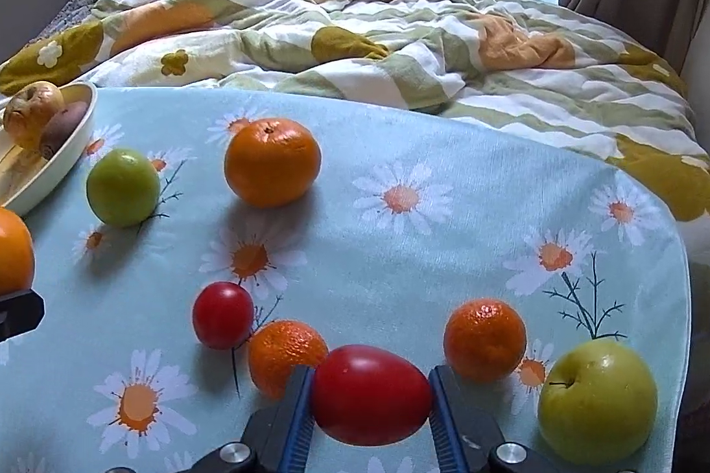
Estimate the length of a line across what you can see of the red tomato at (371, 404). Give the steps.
Real size ≈ 2.9 cm
Endpoints: (368, 446), (376, 347)
Size in the image = √((376 − 368)² + (446 − 347)²) = 99 px
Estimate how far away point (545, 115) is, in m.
0.568
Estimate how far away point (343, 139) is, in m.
0.270
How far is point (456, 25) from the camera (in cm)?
61.7
